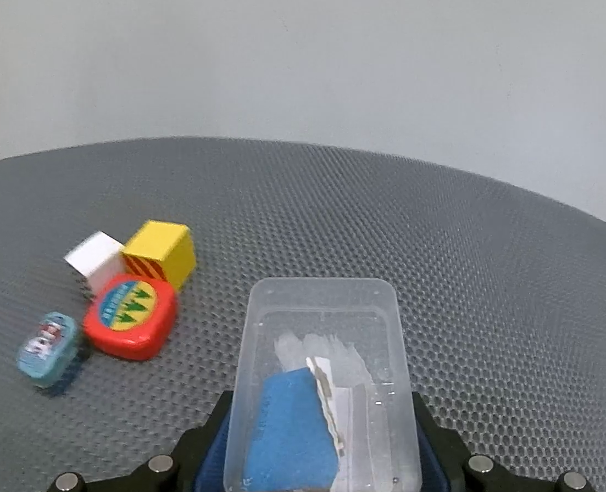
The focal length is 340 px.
How much is the distance from the spot at (x=251, y=476) to the spot at (x=57, y=362) (centimetres)?
roughly 16.8cm
What's the distance to the spot at (x=57, y=362) from the camera position (centimetres)?
roughly 16.2cm
Which is nearest the camera out of the spot at (x=554, y=420) and the spot at (x=398, y=413)?
the spot at (x=398, y=413)
Relative to the camera, is the spot at (x=251, y=476) nearer than the spot at (x=70, y=281)?
yes
Could you estimate how far the spot at (x=304, y=324) is from the camera (centimetres)?
roughly 11.3cm
